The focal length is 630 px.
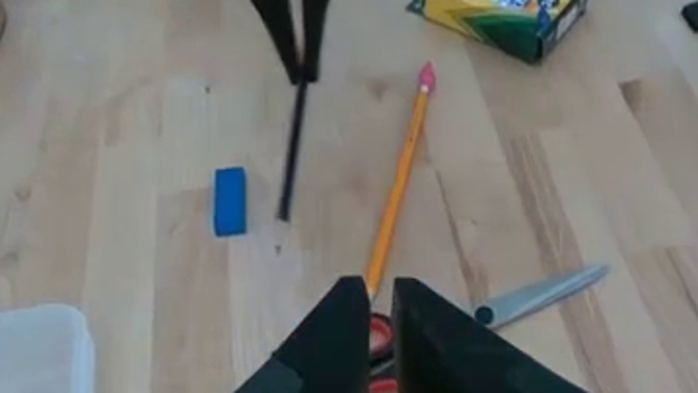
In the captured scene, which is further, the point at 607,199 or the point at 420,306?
the point at 607,199

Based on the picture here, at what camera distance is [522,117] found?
44.0 centimetres

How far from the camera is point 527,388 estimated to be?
6.8 centimetres

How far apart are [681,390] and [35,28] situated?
0.550 metres

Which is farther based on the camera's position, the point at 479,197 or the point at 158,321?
the point at 479,197

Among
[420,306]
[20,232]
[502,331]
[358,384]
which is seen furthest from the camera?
[20,232]

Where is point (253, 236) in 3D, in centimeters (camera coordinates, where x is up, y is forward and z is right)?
(-2.6, 40.2, -6.1)

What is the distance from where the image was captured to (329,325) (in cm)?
8.4

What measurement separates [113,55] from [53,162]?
11.1cm

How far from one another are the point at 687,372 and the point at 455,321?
0.305 meters

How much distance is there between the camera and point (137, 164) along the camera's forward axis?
1.454 ft

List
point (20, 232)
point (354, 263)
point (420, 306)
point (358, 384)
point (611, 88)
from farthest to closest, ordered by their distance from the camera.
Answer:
point (611, 88), point (20, 232), point (354, 263), point (420, 306), point (358, 384)

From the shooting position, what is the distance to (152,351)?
0.362 meters

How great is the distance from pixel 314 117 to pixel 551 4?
19.1 centimetres

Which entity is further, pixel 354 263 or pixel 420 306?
pixel 354 263

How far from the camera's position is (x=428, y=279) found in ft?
1.232

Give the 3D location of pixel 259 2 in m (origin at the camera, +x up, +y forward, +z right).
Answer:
(0.103, 0.335, -0.048)

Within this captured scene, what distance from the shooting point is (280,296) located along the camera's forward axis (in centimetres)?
37.6

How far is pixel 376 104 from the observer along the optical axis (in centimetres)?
45.8

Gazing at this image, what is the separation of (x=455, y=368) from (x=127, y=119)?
44.3cm

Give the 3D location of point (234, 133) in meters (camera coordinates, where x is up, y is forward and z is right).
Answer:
(0.045, 0.452, -0.083)

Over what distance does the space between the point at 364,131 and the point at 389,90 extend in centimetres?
4.2

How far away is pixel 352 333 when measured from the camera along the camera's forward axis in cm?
8.3
